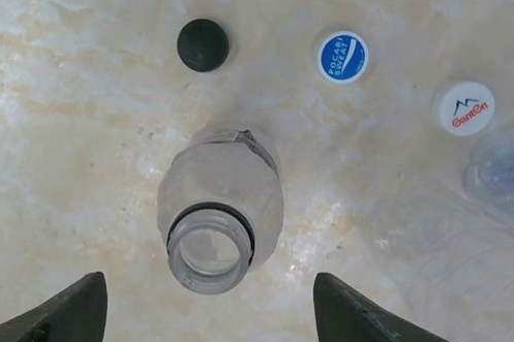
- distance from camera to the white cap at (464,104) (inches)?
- about 10.2 in
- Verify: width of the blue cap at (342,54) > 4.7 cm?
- nope
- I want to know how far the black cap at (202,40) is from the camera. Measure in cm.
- about 25.8 cm
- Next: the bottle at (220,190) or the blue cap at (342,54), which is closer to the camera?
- the bottle
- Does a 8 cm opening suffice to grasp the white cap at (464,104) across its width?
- yep
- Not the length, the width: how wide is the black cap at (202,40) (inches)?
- about 1.2 in
